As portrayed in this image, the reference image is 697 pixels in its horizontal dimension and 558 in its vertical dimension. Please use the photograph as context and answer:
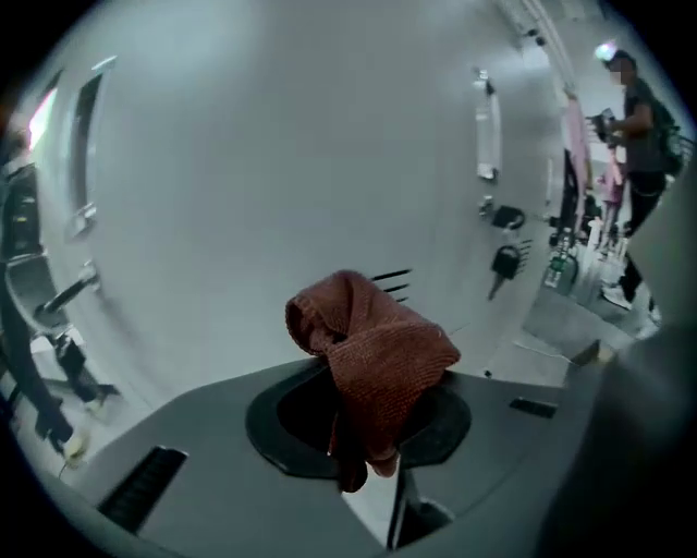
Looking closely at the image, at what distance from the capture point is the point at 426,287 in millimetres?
127

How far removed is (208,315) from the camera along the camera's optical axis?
0.251ft

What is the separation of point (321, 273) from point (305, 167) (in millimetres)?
55

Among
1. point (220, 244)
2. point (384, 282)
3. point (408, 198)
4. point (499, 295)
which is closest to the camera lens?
point (220, 244)

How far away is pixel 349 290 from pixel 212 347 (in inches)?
3.84

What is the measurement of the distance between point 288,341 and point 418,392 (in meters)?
0.083

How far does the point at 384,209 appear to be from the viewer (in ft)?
0.289

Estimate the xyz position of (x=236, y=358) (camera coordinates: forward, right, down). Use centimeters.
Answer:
(9.4, -7.8, 5.5)

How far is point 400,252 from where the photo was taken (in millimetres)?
104

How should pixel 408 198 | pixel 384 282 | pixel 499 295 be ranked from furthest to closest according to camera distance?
pixel 499 295 → pixel 384 282 → pixel 408 198

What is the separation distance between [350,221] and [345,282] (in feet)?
0.118

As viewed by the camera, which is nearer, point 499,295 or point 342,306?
point 342,306

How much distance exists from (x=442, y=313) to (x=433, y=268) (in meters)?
0.061

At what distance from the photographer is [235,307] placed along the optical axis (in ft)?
0.266

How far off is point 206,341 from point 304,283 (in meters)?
0.076

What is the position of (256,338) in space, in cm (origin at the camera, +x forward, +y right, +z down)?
(9.3, -5.9, 3.8)

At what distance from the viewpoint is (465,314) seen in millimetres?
176

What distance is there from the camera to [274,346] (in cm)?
10.0

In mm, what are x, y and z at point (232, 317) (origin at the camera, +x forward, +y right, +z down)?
(82, -68, 23)

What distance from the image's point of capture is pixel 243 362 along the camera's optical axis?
3.82 inches

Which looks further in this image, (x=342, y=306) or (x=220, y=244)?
(x=342, y=306)

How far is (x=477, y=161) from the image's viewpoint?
3.71 inches

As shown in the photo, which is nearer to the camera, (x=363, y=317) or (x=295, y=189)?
(x=295, y=189)
